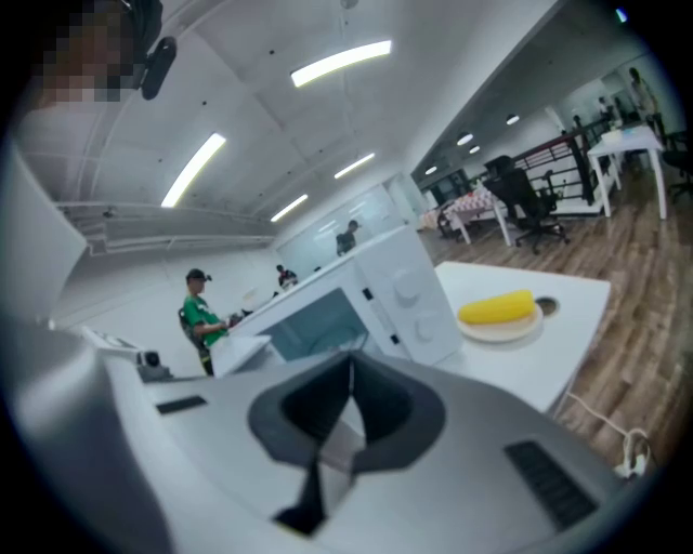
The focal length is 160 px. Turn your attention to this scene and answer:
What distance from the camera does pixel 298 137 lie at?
2.932 m

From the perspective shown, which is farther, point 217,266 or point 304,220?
point 304,220

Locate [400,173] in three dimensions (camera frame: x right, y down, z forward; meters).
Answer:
(1.622, -3.292, 4.928)

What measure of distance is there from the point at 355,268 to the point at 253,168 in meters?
4.276

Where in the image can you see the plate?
(502, 328)

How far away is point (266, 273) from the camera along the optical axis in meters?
4.648

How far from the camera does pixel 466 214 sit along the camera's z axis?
2.461 meters

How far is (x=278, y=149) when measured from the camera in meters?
2.955

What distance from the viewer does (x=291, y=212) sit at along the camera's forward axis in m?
5.155

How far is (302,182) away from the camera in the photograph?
466.3 cm

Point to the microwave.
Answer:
(407, 287)

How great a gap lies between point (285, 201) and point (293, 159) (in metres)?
1.605

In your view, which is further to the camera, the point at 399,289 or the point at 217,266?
the point at 217,266

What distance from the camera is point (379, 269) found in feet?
0.748

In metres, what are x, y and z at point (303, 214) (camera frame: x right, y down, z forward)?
(-1.626, -1.875, 5.175)

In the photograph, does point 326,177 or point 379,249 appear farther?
point 326,177

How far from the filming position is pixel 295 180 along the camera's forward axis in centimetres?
421.1

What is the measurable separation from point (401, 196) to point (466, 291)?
17.984 ft

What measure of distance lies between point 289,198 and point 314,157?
1579 millimetres
